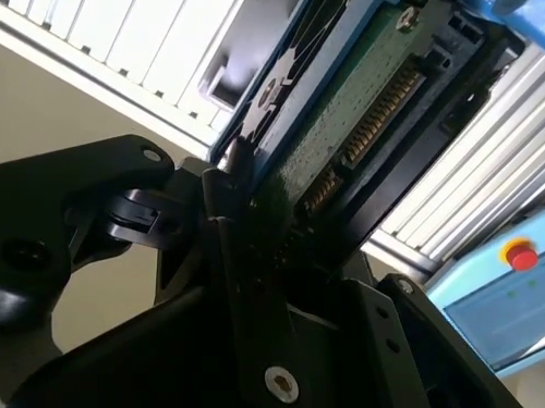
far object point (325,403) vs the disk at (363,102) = disk at (363,102)
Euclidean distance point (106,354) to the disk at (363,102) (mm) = 76
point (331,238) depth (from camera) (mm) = 110
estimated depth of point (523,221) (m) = 0.488
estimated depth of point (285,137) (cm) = 12.6
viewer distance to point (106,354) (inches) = 2.6
